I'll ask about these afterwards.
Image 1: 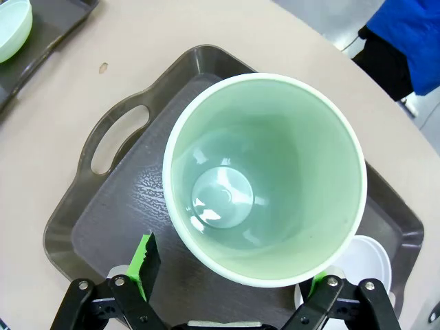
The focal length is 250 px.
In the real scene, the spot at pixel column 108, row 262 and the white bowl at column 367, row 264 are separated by 280 mm, point to point.
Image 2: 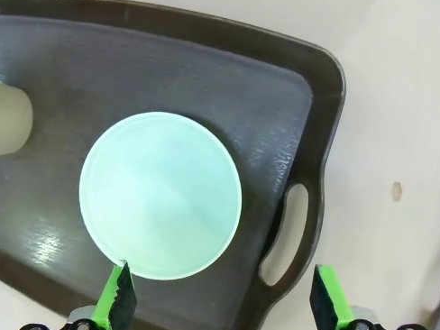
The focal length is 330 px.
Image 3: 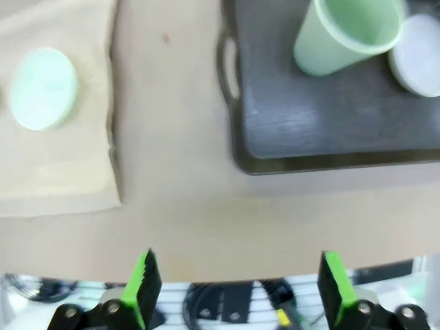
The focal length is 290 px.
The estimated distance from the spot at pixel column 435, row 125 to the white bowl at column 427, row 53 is 115 mm.
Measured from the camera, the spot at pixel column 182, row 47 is 386 mm away.
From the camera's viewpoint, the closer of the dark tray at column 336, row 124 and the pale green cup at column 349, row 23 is the pale green cup.
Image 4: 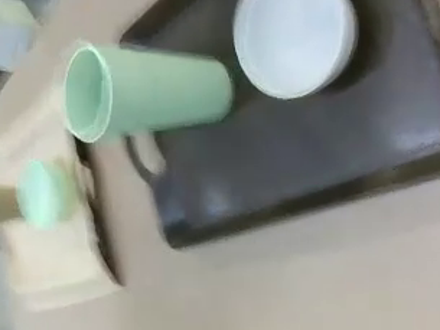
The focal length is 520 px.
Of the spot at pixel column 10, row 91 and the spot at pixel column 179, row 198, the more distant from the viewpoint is the spot at pixel column 10, row 91.
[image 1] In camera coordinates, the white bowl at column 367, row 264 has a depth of 232 mm.
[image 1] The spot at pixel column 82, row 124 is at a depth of 249 mm.
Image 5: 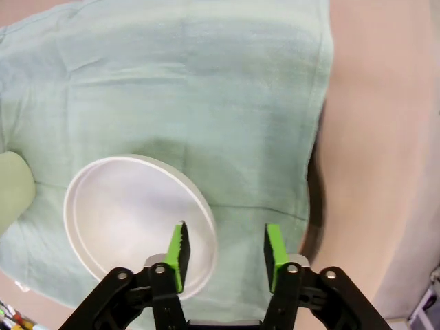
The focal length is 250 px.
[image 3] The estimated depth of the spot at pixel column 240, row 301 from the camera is 553 mm.
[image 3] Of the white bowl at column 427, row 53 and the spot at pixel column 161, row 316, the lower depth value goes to the white bowl at column 427, row 53.
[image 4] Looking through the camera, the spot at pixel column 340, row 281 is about 477 mm away.
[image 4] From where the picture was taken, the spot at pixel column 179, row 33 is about 606 mm away.
